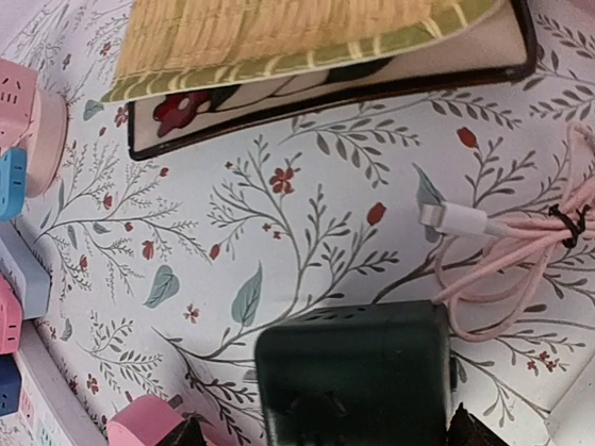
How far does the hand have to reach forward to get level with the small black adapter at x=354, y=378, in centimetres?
0.9 centimetres more.
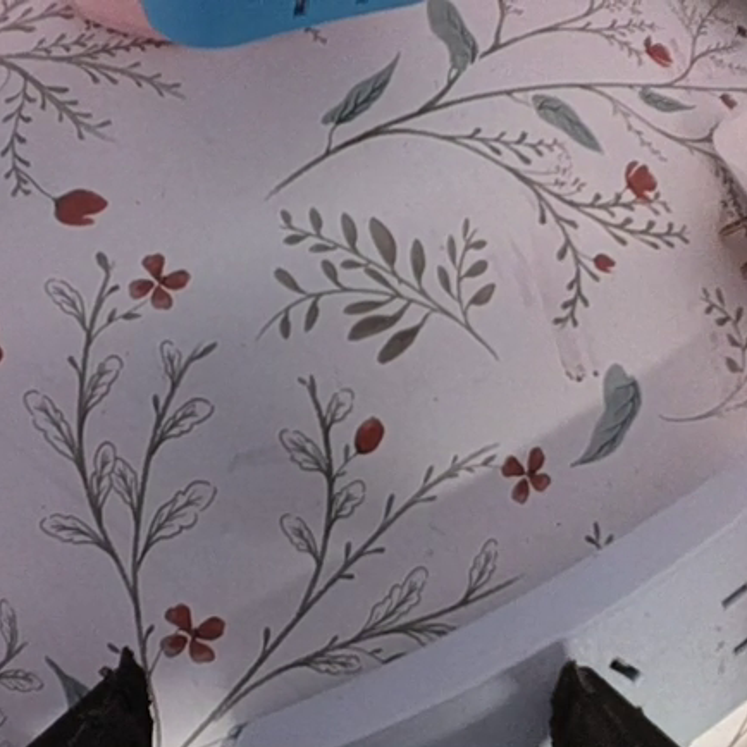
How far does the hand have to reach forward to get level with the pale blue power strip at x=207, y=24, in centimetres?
4.3 centimetres more.
